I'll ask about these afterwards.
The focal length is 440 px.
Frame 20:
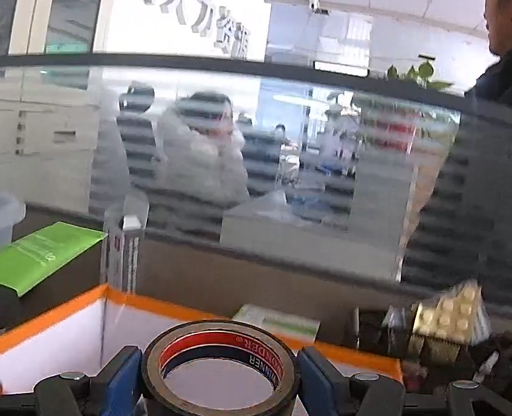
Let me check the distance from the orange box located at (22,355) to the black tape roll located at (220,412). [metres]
0.263 m
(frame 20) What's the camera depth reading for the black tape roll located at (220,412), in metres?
0.114 m
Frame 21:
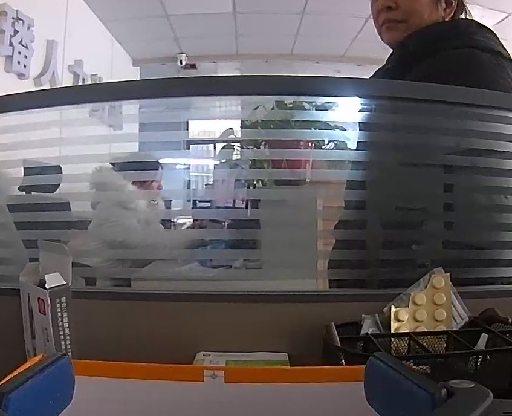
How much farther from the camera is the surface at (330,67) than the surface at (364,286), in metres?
4.330 m
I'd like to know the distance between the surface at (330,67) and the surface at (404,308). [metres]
4.704 m
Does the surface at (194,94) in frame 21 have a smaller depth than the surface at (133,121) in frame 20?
yep
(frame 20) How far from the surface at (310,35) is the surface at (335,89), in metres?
4.595 m
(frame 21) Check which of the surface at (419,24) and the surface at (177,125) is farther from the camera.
the surface at (419,24)
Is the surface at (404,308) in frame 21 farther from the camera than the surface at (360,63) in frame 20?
nope
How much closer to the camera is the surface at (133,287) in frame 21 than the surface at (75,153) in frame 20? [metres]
0.116 m
